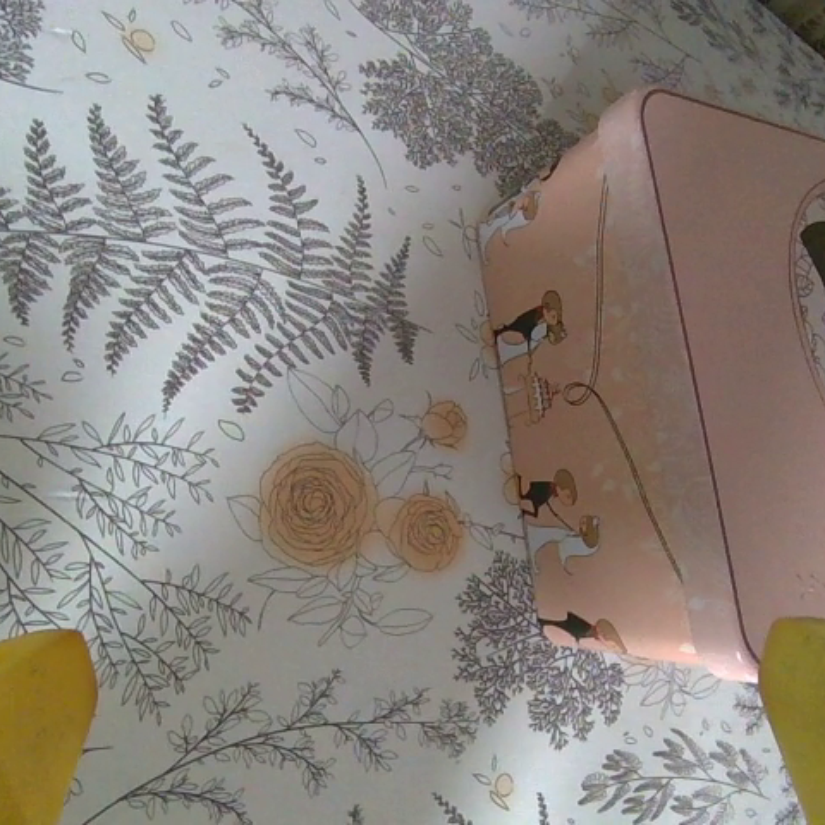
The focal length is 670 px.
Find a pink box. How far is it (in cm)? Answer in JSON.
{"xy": [722, 287], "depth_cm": 20.1}
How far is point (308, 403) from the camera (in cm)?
22.0
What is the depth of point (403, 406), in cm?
23.7
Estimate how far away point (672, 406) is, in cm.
18.9
